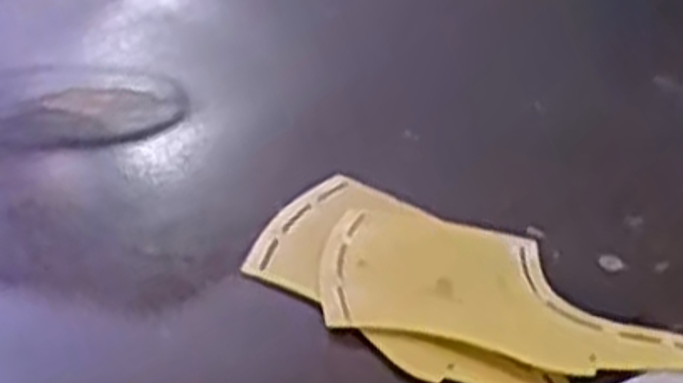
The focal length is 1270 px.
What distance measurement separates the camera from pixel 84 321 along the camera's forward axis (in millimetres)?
440

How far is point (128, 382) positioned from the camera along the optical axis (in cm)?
40.8

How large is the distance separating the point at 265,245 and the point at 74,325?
7.8 cm

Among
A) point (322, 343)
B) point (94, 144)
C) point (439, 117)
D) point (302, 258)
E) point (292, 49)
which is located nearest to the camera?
point (322, 343)

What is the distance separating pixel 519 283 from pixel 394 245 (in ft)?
0.177

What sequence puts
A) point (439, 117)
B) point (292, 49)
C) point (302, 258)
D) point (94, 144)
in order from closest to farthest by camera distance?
point (302, 258)
point (94, 144)
point (292, 49)
point (439, 117)

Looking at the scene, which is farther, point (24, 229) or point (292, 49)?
point (292, 49)

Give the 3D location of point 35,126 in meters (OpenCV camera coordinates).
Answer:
(-0.132, -0.028, 0.556)

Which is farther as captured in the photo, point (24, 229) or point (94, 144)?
point (94, 144)

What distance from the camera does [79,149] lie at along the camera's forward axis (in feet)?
1.799

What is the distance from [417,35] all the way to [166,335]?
0.341 metres

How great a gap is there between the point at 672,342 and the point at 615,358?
0.92 inches

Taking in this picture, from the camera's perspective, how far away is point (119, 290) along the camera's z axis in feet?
1.453

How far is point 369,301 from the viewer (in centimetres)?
44.0

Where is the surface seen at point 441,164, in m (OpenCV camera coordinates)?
(0.061, -0.016, 0.773)

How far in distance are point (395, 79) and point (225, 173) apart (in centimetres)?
11.4

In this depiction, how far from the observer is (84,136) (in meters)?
0.554

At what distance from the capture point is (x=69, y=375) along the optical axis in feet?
1.395

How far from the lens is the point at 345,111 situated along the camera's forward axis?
2.355 feet

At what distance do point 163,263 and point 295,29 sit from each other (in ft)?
0.832

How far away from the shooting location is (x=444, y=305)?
43.6 centimetres

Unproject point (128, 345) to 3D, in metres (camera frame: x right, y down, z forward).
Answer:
(-0.071, 0.052, 0.426)

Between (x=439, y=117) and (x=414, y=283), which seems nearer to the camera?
(x=414, y=283)
